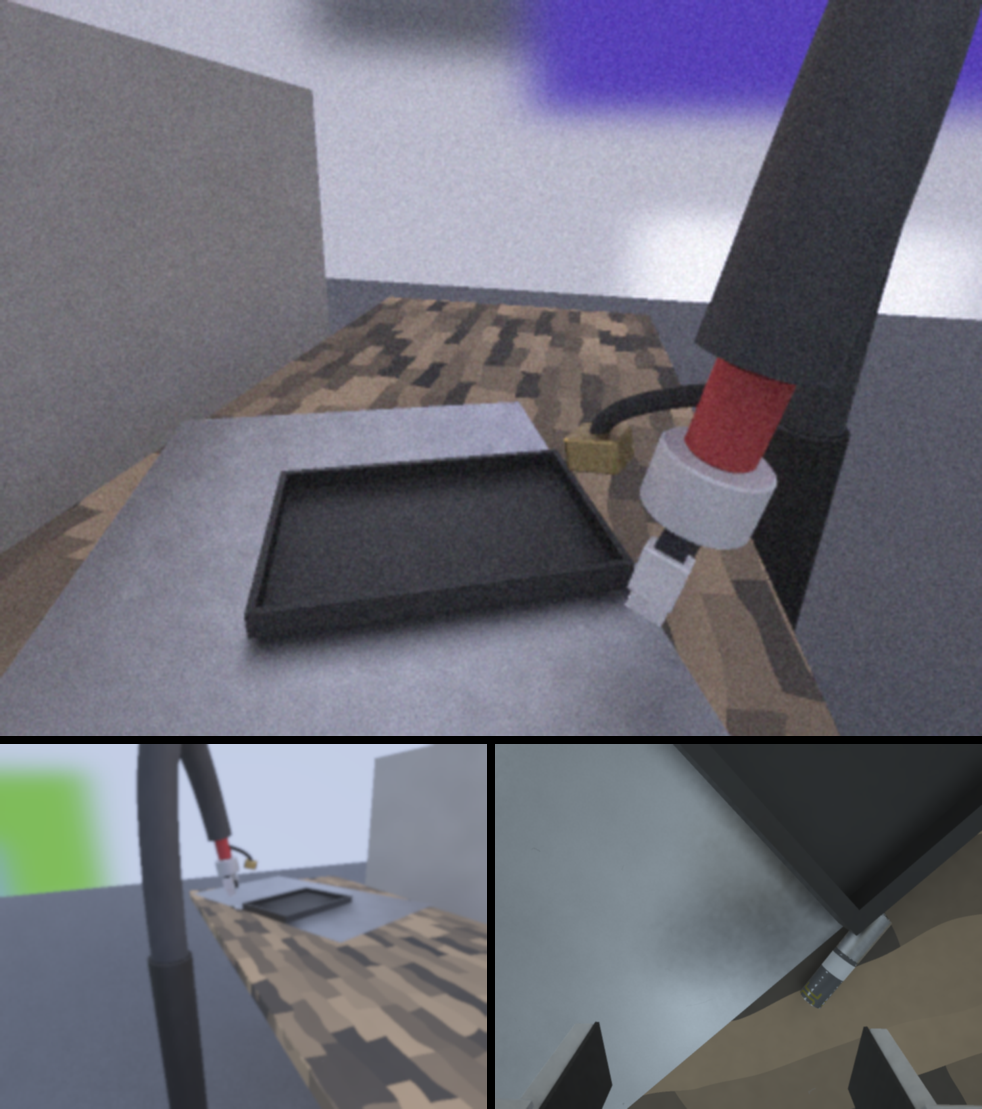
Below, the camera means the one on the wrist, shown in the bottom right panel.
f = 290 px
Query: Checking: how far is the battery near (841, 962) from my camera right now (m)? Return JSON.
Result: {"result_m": 0.110}
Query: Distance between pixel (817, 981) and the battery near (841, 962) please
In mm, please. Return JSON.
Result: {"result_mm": 12}
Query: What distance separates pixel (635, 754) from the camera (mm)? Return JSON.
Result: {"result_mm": 107}
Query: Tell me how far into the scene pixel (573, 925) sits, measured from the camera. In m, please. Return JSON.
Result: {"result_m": 0.123}
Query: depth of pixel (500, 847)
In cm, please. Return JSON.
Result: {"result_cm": 11.7}
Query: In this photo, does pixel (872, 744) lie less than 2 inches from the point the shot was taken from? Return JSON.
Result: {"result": false}
